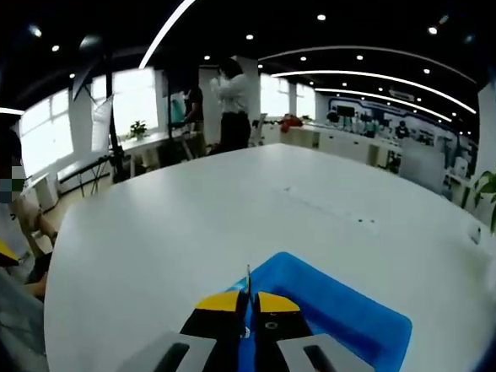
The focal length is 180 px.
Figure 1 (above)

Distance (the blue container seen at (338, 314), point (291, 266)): 75 mm
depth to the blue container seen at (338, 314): 127 mm
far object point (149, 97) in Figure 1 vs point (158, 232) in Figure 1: Point (149, 97) in Figure 1
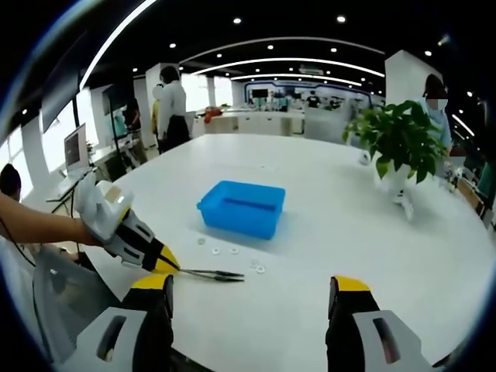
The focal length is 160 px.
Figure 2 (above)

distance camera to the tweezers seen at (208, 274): 252 mm
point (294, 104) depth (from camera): 4252 mm
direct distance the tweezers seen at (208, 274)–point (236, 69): 6026 mm
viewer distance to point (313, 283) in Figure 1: 149 mm
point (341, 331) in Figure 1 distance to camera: 117 mm
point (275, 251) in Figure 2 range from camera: 289 mm
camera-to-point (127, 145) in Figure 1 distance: 1862 mm
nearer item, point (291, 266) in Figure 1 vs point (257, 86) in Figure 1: Point (291, 266) in Figure 1
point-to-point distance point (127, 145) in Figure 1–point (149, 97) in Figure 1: 2514 mm
